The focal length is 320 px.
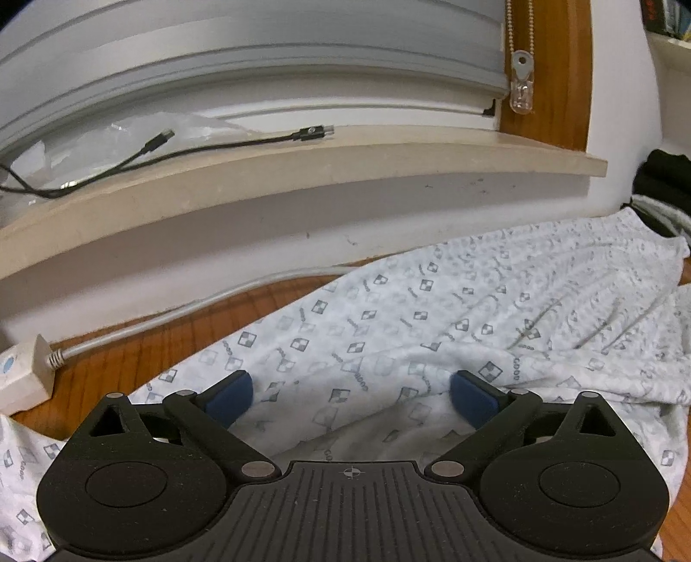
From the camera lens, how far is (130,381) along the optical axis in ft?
0.563

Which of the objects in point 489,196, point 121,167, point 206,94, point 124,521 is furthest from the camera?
point 489,196

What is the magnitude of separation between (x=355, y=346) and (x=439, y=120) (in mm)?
317

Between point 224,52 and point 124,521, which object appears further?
point 224,52

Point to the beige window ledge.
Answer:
[302, 172]

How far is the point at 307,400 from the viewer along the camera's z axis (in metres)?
0.150

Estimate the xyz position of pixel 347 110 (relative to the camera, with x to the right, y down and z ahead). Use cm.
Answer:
(-0.6, -19.4, 30.7)

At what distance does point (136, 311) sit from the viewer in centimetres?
22.3

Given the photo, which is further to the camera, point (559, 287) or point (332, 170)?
point (559, 287)

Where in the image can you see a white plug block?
(26, 371)

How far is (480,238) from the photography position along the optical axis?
32.2cm

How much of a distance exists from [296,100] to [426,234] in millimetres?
190

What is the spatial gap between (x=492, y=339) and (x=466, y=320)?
2.4 cm

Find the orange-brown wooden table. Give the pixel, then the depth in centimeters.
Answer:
(143,346), 19.8 centimeters

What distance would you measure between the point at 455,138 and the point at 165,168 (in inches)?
9.26

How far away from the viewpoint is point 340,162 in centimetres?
20.0

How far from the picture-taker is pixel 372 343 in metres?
0.194

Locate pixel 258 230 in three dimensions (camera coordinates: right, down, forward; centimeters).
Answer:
(-7.4, -4.9, 24.3)

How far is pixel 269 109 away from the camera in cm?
27.2

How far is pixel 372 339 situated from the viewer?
19.7 cm
